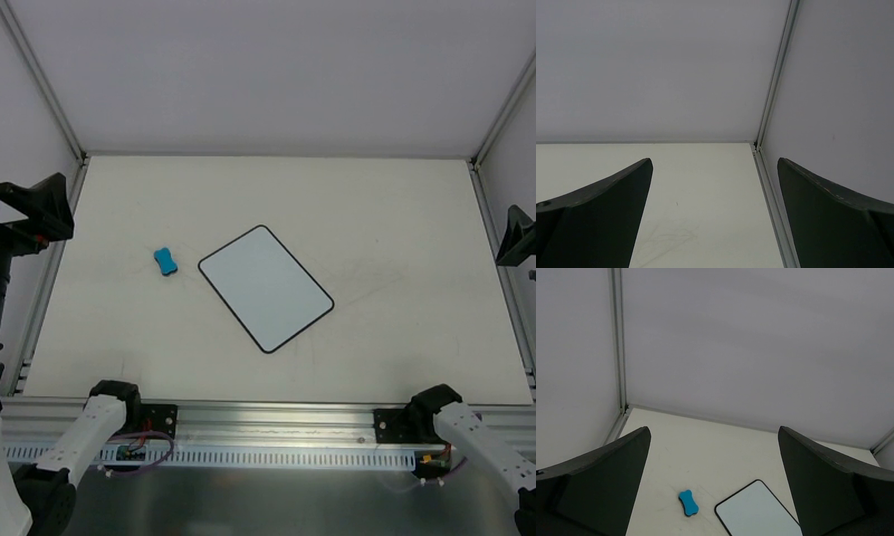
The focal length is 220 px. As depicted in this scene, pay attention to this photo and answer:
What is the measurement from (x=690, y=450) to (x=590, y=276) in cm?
58.7

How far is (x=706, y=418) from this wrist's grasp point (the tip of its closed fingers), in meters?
0.82

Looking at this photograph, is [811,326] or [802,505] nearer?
[802,505]

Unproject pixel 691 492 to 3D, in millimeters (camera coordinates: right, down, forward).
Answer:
(-75, 262, 655)

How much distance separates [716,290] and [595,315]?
1.115 ft

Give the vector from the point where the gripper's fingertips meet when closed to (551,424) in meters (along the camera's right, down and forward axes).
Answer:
(-0.357, 0.025, 0.323)

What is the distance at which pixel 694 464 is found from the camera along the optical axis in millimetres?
756

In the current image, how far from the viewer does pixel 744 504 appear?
68.0 cm

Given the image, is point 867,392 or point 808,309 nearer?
point 808,309

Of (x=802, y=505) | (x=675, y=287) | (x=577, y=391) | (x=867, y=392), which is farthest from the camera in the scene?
(x=867, y=392)

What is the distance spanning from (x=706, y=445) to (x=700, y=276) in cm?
56.1

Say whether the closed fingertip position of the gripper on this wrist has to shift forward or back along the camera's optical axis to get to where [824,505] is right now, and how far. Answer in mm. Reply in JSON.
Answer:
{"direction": "back", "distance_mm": 63}

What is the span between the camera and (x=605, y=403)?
2.456 ft

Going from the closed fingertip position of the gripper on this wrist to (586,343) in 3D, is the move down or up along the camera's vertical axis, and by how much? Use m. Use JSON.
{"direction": "up", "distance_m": 0.175}

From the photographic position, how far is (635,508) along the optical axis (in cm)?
60.7

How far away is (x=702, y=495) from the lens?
67.5 centimetres

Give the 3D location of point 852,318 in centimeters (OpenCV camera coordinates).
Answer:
(42.0, -26.8, 66.9)

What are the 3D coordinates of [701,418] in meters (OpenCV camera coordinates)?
(-0.066, 0.057, 0.962)

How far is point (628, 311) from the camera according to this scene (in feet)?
2.26

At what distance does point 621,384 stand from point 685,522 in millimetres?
550

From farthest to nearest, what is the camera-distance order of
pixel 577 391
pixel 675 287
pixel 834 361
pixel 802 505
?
pixel 834 361 → pixel 675 287 → pixel 577 391 → pixel 802 505

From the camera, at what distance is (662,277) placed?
0.62m

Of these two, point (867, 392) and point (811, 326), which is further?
point (867, 392)

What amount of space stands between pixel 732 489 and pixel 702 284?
63.4 centimetres

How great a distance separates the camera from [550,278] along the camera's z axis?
1.296ft

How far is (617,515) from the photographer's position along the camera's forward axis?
10.1 centimetres

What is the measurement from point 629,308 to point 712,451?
0.56m
